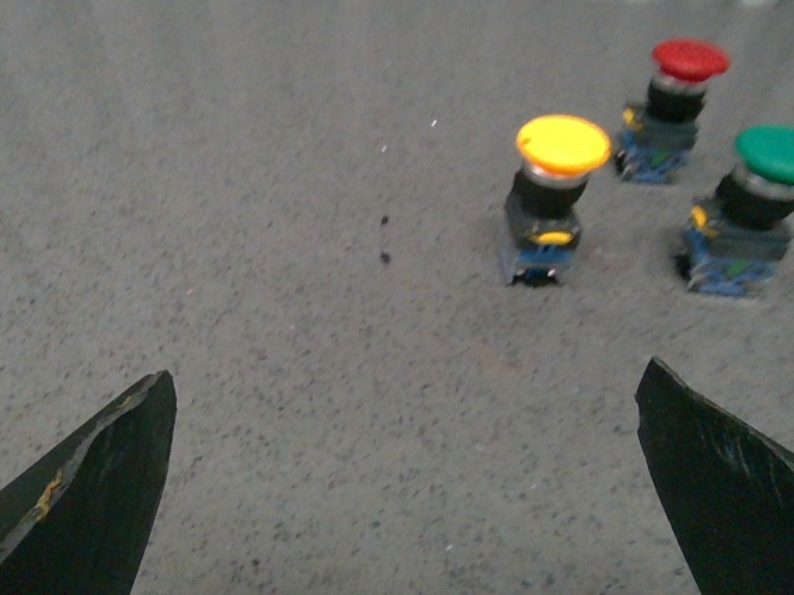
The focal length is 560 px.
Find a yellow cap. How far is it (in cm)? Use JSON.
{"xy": [563, 145], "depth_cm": 23.4}
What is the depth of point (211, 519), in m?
0.20
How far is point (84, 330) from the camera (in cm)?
25.9
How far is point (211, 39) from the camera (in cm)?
52.0
